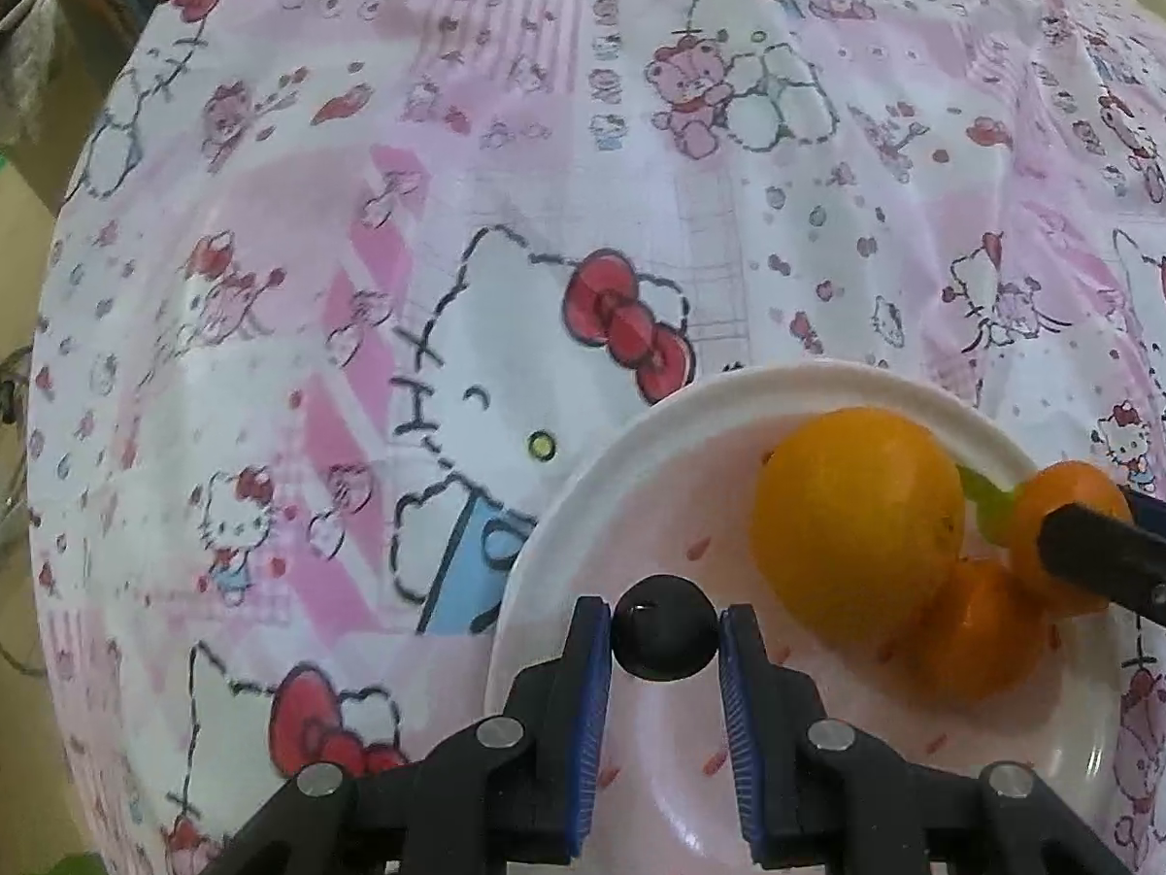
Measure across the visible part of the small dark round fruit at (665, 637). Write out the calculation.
Actual span: about 2.3 cm
Opposite edges: (665, 574), (665, 682)
Span in pixels = 682 - 574 = 108 px
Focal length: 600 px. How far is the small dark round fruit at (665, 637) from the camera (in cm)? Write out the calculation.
Depth = focal length * actual span / span in pixels = 600 * 2.3 / 108 = 12.8 cm
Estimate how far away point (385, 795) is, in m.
0.07
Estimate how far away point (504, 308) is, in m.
0.18
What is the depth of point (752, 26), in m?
0.22
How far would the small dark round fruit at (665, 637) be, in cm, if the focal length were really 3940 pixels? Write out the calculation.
Depth = focal length * actual span / span in pixels = 3940 * 2.3 / 108 = 83.9 cm
